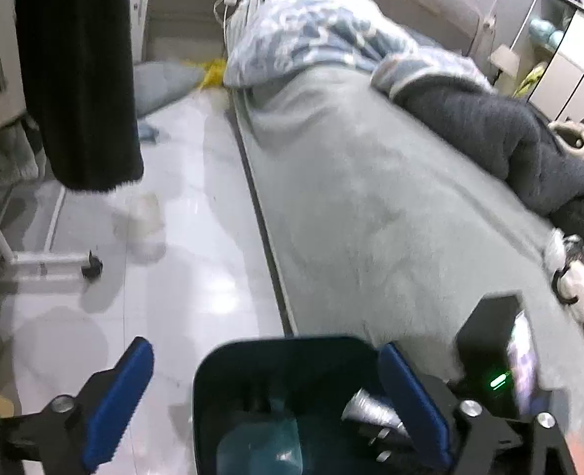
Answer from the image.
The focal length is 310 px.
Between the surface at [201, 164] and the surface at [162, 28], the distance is 40.4 inches.
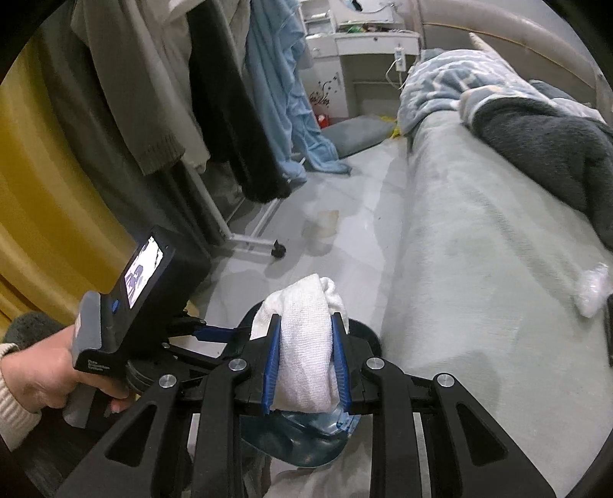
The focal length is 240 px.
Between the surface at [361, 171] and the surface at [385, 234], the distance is 16.5 inches.
